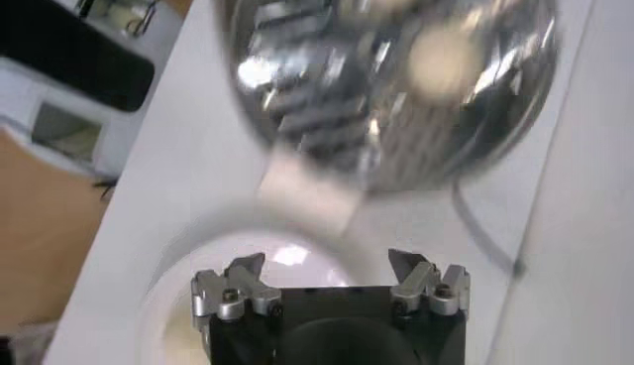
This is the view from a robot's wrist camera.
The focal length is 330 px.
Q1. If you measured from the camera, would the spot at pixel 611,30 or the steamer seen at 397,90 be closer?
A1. steamer seen at 397,90

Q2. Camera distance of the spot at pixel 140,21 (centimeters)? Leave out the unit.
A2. 103.3

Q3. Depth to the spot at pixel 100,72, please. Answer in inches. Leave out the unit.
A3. 33.5

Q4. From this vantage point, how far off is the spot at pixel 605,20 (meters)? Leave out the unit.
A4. 0.550

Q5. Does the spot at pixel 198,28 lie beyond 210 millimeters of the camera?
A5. yep

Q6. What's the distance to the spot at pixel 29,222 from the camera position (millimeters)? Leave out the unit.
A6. 1146

